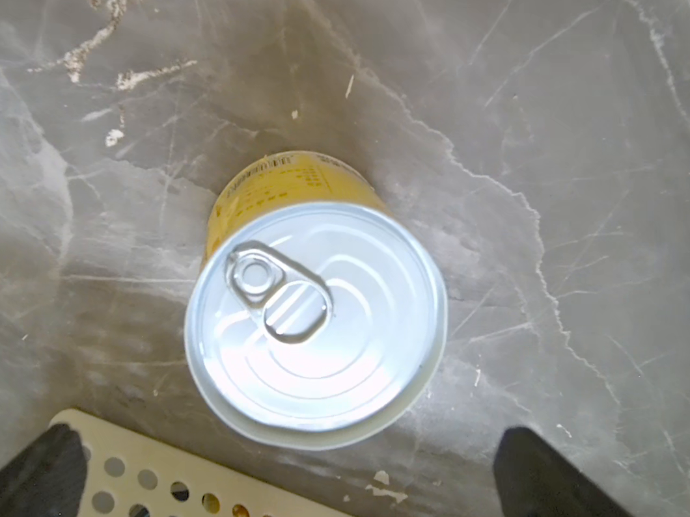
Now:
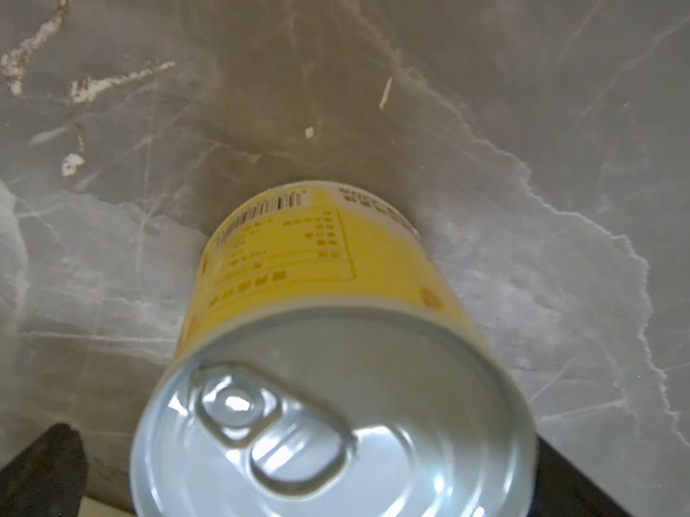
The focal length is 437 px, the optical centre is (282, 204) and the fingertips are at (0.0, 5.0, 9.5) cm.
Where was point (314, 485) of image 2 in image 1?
[306, 336]
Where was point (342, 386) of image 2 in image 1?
[324, 264]
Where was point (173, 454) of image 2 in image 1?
[212, 316]
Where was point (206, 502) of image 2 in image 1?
[232, 356]
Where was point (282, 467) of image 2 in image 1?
[284, 325]
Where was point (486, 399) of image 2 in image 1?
[418, 271]
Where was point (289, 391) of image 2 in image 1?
[290, 267]
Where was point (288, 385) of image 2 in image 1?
[289, 263]
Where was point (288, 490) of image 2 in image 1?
[288, 340]
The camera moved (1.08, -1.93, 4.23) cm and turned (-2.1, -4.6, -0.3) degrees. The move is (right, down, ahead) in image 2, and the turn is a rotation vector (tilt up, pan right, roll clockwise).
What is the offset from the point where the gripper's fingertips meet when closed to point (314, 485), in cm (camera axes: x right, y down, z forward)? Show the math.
Match in image 1: (306, 336)
Lens distortion: small
Corrected for the turn = (306, 336) rotated by (2.1, 4.6, 0.3) degrees = (340, 320)
Shift in y = 320 - 485 = -165 px
Pixels from centre = 320 - 204 = 116 px
Depth = (focal length * move down - pixels from centre * move ahead) / shift = (437 * (-1.93) - 116 * 4.23) / (-165) = (-843.41 - 490.68) / (-165) = -1334.09 / (-165) = 8.1 cm
Right of the camera ≈ 0.6 cm
Down from the camera ≈ 4.9 cm
Offset = (right, down, depth) - fingertips = (0.6, 4.9, 8.1) - (0.0, 5.0, 9.5) = (0.6, -0.1, -1.4) cm
Between the fingers? yes
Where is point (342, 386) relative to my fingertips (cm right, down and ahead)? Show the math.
Match in image 1: (324, 264)
Lens distortion: small
Corrected for the turn = (324, 264) rotated by (2.1, 4.6, 0.3) degrees = (359, 249)
Shift in y = 249 - 386 = -137 px
Pixels from centre = 249 - 204 = 45 px
Depth = (focal length * move down - pixels from centre * move ahead) / shift = (437 * (-1.93) - 45 * 4.23) / (-137) = (-843.41 - 190.35) / (-137) = -1033.76 / (-137) = 7.5 cm
Right of the camera = (x - centre x) * depth / focal length = (342 - 282) * 7.5 / 437 = 1.0 cm
Down from the camera = (y - centre y) * depth / focal length = (386 - 204) * 7.5 / 437 = 3.1 cm
Offset = (right, down, depth) - fingertips = (1.0, 3.1, 7.5) - (0.0, 5.0, 9.5) = (1.0, -1.9, -2.0) cm
Between the fingers? no
